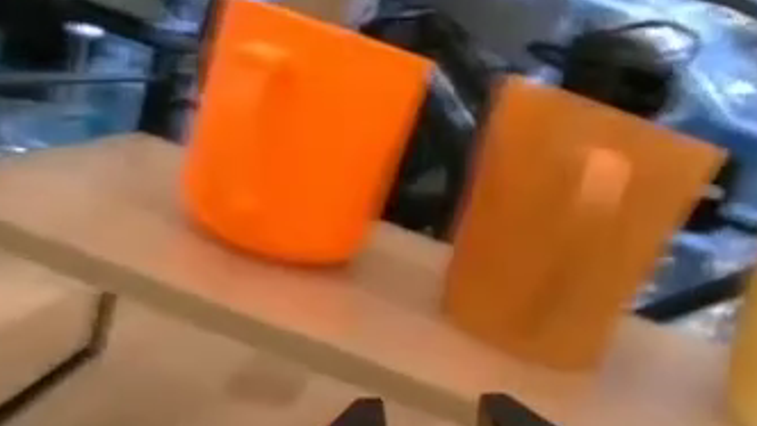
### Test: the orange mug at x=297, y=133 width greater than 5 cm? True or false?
true

